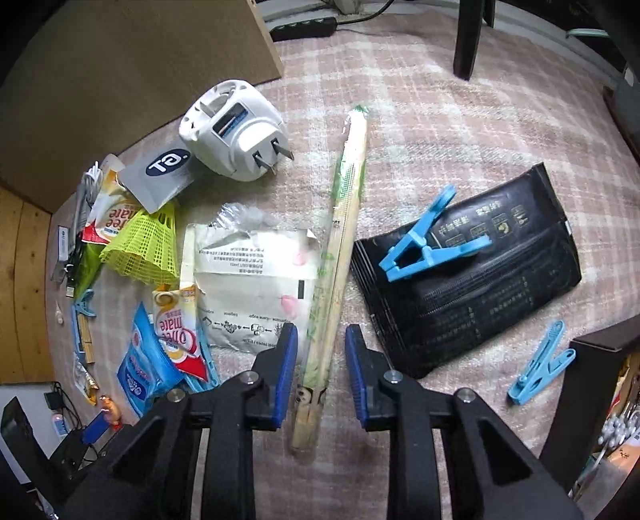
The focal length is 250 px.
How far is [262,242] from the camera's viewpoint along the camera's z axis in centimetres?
13.3

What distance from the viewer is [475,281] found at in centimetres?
10.9

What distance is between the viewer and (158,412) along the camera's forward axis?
5.6 cm

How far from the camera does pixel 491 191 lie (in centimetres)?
11.0

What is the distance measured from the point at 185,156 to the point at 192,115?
4.1 cm

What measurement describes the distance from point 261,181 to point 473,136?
0.489 ft

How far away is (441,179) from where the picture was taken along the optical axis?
0.417ft

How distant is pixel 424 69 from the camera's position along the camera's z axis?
0.135m

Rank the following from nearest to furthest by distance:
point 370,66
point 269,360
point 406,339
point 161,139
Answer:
point 269,360
point 406,339
point 370,66
point 161,139

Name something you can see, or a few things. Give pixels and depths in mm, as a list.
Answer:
- blue peg (415, 235): 108 mm
- black wipes pack (480, 272): 109 mm
- white plug (236, 128): 115 mm
- paper packet (252, 280): 132 mm

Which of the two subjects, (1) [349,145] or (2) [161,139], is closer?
(1) [349,145]

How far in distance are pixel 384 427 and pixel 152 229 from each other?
0.538 ft

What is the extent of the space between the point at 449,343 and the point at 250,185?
0.156 m

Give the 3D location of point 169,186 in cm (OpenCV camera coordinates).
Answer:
(-10.3, -5.5, 13.8)

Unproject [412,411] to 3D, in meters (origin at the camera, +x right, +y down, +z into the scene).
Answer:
(0.028, 0.044, 0.060)

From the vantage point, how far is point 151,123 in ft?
0.565

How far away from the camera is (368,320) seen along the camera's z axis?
0.130 meters

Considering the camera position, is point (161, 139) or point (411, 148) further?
point (161, 139)
